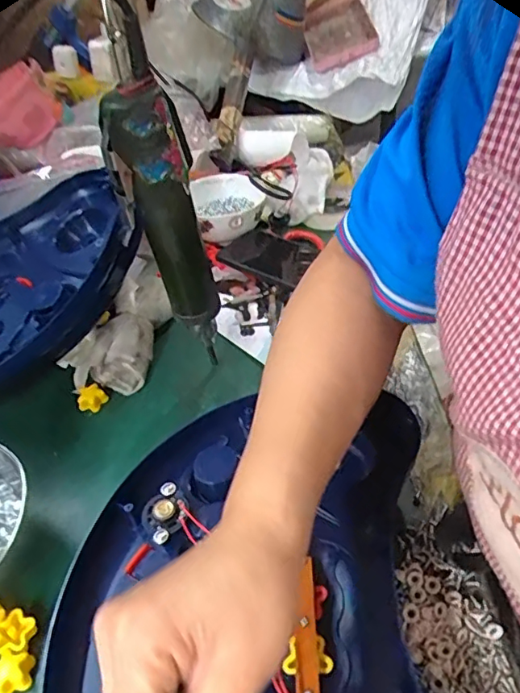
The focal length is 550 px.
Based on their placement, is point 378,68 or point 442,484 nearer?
point 442,484

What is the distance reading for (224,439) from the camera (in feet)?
1.36

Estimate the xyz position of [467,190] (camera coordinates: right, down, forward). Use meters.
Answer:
(0.099, -0.074, 0.265)

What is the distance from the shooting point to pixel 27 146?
74.2cm

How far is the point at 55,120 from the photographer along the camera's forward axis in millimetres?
812

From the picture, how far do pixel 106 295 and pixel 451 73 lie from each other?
1.047 feet

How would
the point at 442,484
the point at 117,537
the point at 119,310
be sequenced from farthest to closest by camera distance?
the point at 119,310 > the point at 442,484 > the point at 117,537

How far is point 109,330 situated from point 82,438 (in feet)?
0.34

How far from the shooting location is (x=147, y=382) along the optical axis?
52.0 centimetres

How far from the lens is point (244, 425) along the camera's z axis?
424 millimetres

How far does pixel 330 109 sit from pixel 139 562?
2.583 ft

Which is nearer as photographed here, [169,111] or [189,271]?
[169,111]

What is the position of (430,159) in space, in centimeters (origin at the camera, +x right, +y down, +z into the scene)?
(8.9, -9.7, 28.9)

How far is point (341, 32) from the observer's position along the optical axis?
95.0cm

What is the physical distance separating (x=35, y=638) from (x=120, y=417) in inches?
7.49

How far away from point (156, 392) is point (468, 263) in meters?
0.32

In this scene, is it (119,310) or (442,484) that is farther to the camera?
(119,310)

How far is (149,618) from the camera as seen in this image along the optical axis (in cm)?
19.2

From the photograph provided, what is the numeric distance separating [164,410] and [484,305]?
0.31m

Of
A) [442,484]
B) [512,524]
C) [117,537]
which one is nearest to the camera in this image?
[512,524]

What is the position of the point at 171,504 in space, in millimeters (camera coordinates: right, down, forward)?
(-58, 104, 362)

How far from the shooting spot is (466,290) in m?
0.27

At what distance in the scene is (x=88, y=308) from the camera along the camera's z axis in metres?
0.46
